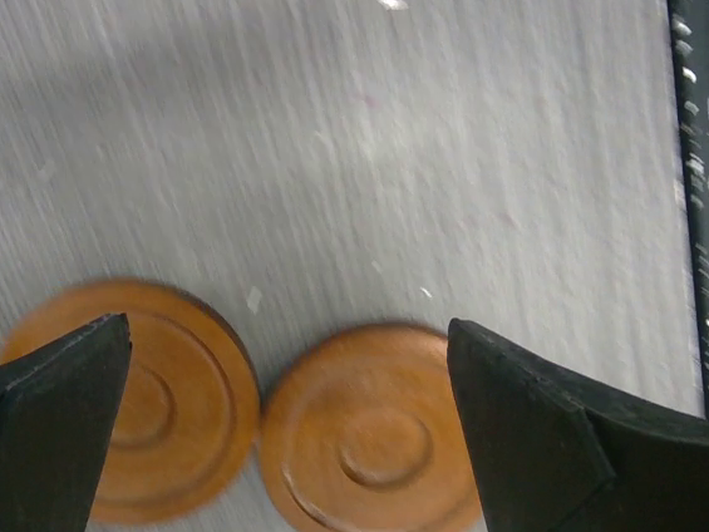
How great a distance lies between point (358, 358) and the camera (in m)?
0.225

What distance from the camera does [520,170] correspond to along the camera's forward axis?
0.722 feet

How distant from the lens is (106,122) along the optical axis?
19.6 cm

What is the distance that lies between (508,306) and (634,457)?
0.537 feet

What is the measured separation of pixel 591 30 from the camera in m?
0.210

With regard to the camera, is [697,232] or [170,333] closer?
[170,333]

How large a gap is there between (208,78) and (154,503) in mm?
179

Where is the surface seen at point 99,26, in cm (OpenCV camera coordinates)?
(-9.3, -8.7, 18.8)

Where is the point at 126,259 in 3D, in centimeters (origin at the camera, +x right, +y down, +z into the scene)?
(-9.2, -0.3, 20.9)

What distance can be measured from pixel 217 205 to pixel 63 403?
11.8cm

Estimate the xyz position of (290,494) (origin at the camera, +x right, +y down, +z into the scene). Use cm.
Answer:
(-2.8, 9.9, 23.3)

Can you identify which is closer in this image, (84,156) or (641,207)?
(84,156)

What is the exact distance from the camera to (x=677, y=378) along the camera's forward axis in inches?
9.87

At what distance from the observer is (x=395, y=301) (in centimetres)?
22.7

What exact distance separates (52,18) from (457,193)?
166mm

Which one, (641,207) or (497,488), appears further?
(641,207)

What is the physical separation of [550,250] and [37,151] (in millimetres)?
207

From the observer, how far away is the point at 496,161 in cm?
21.8

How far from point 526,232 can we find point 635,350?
7.4 cm

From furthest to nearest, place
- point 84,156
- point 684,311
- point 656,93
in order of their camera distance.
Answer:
1. point 684,311
2. point 656,93
3. point 84,156

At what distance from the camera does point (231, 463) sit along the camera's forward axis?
0.739ft

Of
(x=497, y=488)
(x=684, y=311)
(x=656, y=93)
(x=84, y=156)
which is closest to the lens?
(x=497, y=488)

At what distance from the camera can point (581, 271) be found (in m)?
0.233
